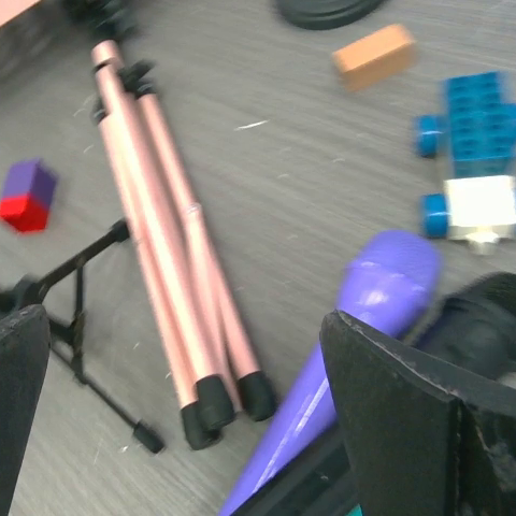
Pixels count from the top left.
- Is the gripper going to be short of the purple mic at (x=377, y=291) even after moving 10 cm in the direction it points? Reply YES or NO.
- NO
- Relative to the gripper, is the purple mic at (x=377, y=291) on the left? Reply YES or NO.
- NO
